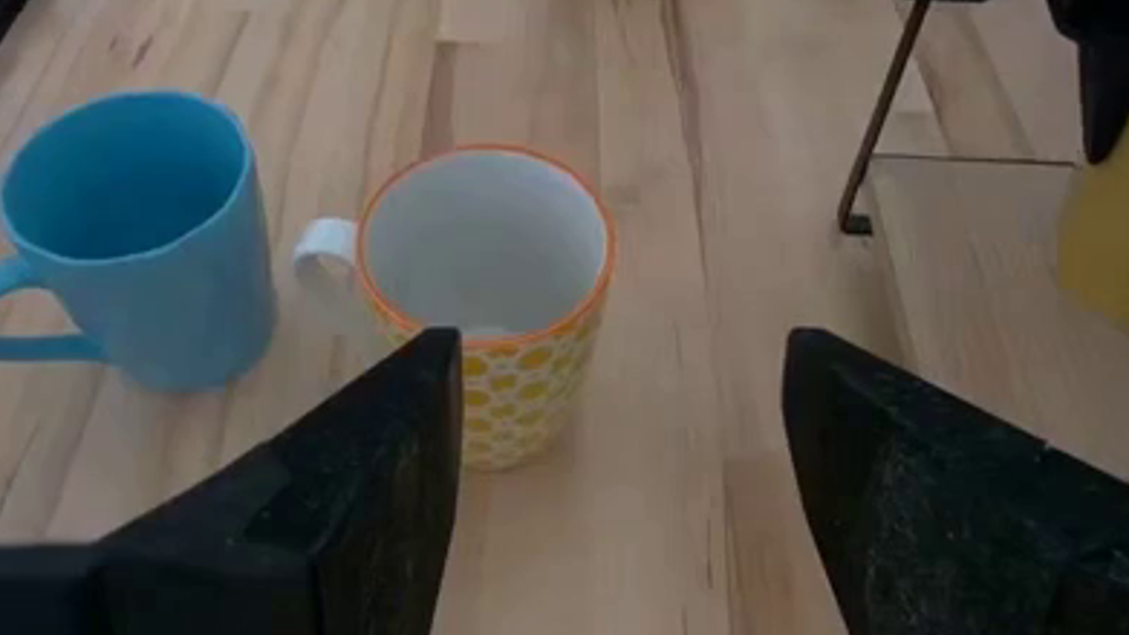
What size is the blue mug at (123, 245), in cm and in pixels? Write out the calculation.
Physical size: about 10.3 cm
Endpoints: (103, 358), (152, 94)
Size in pixels = sqrt((152 - 103)^2 + (358 - 94)^2) = 269 px
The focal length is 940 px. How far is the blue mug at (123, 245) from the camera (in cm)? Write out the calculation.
Depth = focal length * physical size / size in pixels = 940 * 10.3 / 269 = 36.0 cm
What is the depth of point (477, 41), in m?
0.545
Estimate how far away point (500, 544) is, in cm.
34.7
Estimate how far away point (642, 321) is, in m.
0.417
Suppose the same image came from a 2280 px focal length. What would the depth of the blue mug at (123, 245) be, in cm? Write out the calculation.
Depth = focal length * physical size / size in pixels = 2280 * 10.3 / 269 = 87.3 cm
